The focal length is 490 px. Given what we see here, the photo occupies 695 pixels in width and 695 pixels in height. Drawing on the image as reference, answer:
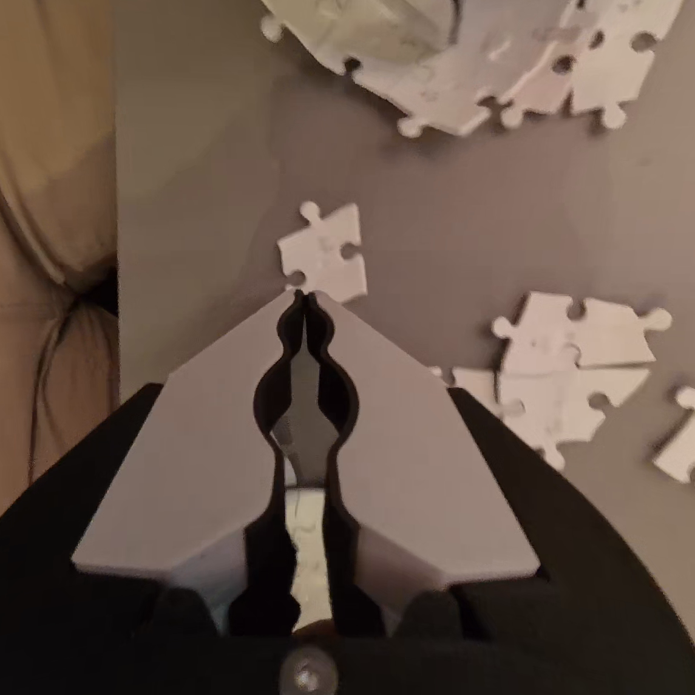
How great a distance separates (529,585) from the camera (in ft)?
0.214

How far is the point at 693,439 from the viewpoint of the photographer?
14.9 cm

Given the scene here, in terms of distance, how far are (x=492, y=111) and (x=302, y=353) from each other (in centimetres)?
9.3

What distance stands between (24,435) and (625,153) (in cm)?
27.3

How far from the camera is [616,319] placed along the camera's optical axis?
5.87 inches

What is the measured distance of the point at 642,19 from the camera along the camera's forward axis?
5.42 inches

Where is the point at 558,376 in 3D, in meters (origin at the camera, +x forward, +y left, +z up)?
(0.153, -0.062, -0.008)

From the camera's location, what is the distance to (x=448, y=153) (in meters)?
0.151

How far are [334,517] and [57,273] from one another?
0.859ft

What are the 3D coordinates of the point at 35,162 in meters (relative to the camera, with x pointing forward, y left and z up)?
(0.224, 0.153, 0.091)

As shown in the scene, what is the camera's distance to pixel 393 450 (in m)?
0.083

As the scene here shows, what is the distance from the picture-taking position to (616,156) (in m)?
0.145

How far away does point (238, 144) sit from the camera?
15.9 cm

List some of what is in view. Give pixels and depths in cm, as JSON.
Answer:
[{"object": "grey table", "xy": [479, 189], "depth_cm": 15.1}]
